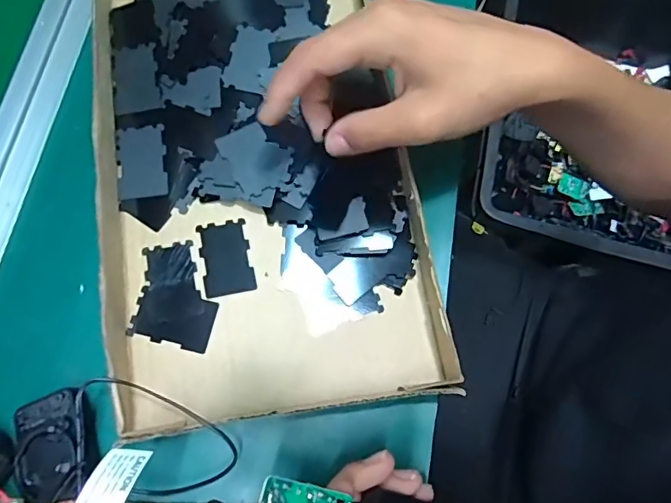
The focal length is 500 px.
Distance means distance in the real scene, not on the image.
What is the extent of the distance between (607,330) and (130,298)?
0.349 meters

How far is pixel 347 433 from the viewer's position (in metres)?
0.315

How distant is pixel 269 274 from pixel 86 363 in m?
0.132

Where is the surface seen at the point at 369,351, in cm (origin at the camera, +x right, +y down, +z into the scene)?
(2.2, 6.6, 32.9)

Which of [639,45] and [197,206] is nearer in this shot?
[197,206]

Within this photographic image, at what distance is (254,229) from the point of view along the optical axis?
0.348 m

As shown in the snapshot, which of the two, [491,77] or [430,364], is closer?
[491,77]

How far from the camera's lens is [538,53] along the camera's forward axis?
0.283 metres

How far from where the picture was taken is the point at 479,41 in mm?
273

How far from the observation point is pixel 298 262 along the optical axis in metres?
0.343

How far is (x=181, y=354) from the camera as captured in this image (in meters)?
0.318

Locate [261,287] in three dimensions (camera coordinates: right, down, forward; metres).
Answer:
(-0.050, 0.025, 0.336)

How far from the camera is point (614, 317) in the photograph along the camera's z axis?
38.9cm

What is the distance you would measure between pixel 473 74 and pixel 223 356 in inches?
8.76

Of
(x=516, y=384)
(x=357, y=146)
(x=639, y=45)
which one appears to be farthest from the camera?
(x=639, y=45)

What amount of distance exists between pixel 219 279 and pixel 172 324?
0.135 ft

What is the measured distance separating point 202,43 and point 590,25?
34.25 inches

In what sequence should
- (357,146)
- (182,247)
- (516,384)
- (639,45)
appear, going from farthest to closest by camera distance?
(639,45), (516,384), (182,247), (357,146)

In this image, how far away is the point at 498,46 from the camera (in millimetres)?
276

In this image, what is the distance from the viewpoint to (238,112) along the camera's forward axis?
36.8 cm

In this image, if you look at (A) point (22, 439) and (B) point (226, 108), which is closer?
(A) point (22, 439)

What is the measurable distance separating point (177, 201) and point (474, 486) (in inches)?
14.10

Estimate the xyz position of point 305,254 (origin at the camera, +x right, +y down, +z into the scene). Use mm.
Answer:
(-21, 2, 345)
